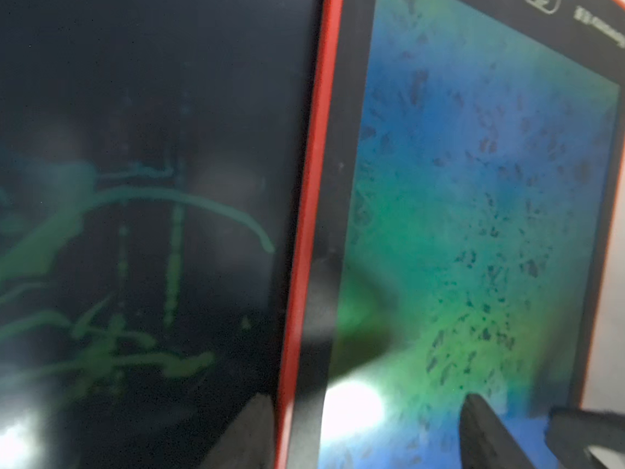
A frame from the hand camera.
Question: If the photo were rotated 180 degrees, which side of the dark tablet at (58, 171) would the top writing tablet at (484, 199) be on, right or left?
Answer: left

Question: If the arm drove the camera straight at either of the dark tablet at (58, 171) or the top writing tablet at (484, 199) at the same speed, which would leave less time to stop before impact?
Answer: the dark tablet

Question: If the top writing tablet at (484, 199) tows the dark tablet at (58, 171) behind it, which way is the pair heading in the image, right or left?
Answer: right

